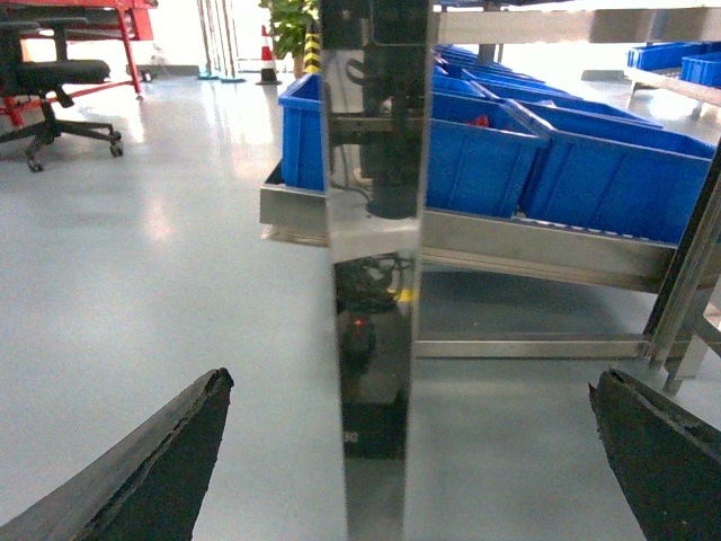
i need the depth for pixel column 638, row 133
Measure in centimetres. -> 110.3
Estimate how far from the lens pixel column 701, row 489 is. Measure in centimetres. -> 7.0
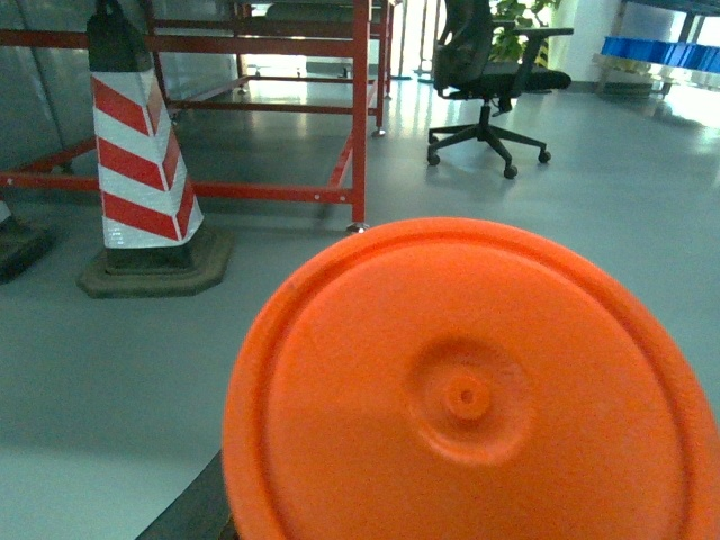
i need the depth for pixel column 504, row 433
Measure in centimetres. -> 6.9
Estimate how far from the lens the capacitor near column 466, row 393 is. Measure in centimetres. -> 7.0
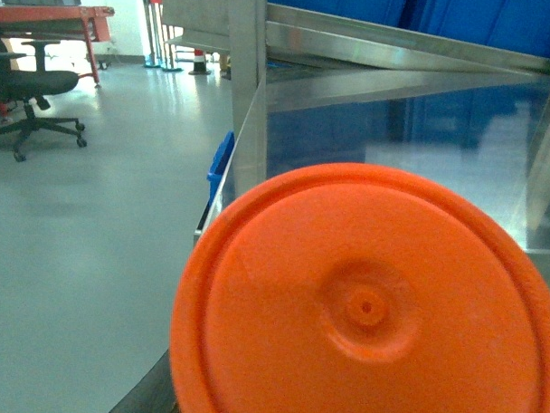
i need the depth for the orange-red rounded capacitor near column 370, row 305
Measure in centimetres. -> 6.7
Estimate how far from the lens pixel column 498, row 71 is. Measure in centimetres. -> 70.6
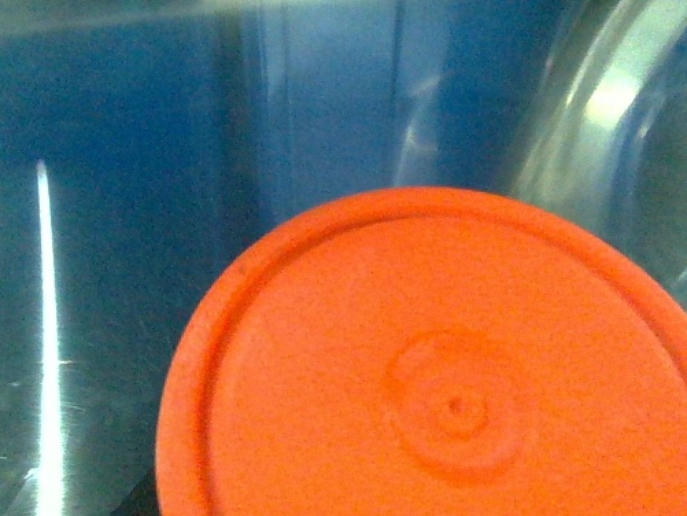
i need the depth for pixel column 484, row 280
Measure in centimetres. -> 6.5
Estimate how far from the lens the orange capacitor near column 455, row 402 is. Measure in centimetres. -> 6.1
